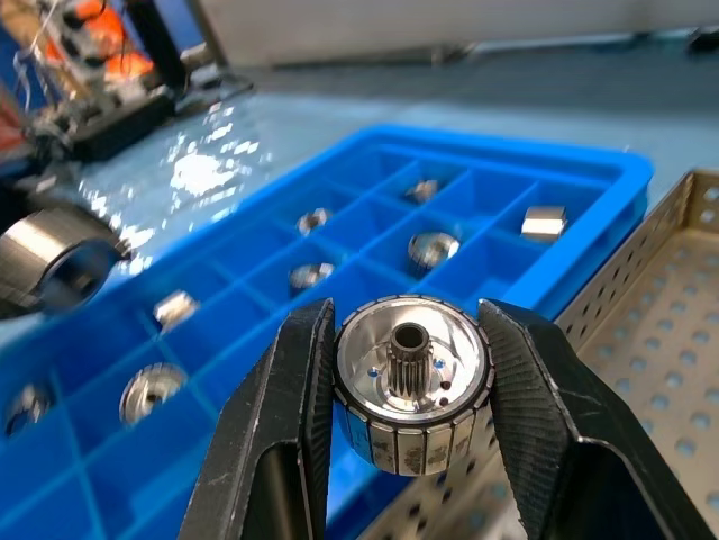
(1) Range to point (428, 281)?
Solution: Close to 22.0 cm.
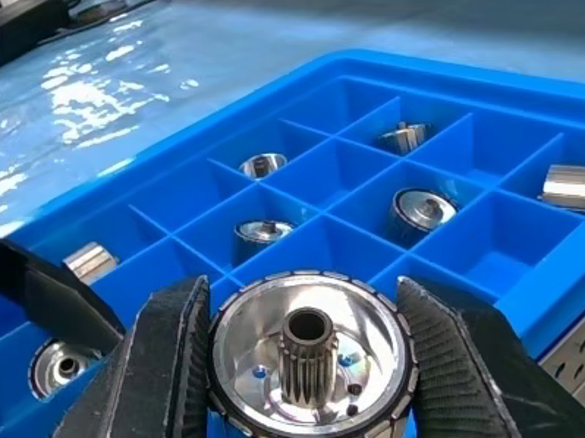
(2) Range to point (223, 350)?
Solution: Close to 8.9 cm.
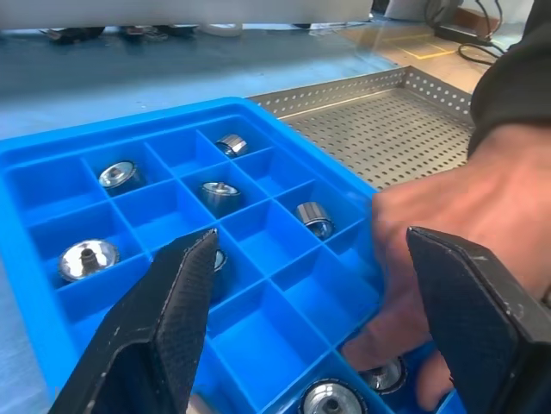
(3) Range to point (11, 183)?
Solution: Close to 23.3 cm.
